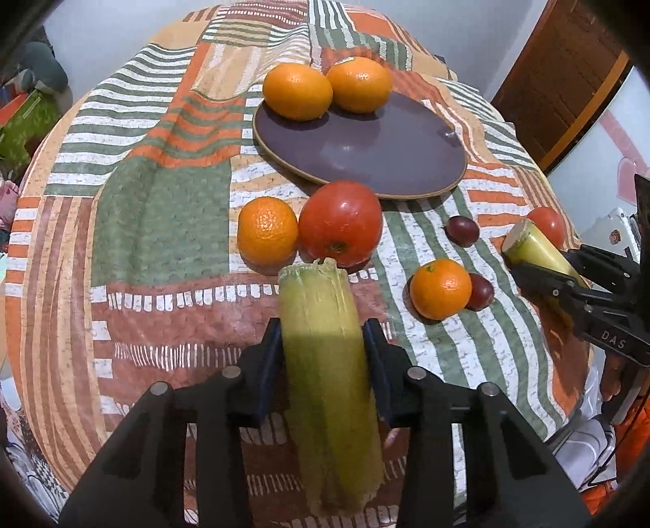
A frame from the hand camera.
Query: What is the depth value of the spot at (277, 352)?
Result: 9.5 centimetres.
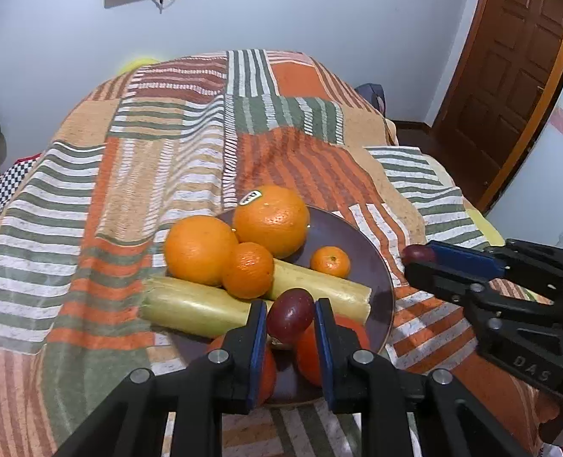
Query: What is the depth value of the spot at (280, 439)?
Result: 13.4 centimetres.
